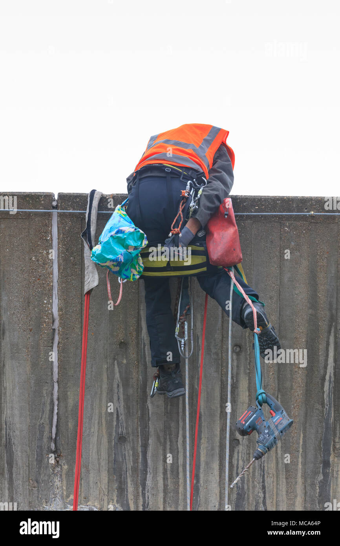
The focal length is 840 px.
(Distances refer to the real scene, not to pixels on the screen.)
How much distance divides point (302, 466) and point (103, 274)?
236 centimetres

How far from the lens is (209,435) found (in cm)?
712

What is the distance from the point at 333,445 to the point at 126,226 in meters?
2.90

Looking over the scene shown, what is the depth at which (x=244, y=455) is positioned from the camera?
7.15 meters

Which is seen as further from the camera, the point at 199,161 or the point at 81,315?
the point at 81,315

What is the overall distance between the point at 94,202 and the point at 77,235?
18.8 inches

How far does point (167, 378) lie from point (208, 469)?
112cm

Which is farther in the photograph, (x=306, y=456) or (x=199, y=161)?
(x=306, y=456)

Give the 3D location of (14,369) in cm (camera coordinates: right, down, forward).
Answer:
(-131, 81, 709)

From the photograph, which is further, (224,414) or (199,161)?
(224,414)

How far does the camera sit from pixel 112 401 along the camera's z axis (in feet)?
23.3

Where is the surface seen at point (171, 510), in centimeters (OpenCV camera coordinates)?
(2, 203, 718)

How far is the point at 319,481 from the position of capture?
7199 mm

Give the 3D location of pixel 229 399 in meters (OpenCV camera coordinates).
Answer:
(0.48, 1.01, 6.72)

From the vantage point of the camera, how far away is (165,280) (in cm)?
648

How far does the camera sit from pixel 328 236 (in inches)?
276

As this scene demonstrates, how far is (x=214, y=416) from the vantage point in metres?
7.11

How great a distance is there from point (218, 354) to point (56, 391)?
55.4 inches

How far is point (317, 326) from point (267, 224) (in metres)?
0.97

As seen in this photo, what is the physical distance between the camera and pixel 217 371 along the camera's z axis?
279 inches

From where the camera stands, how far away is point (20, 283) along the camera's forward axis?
23.0ft
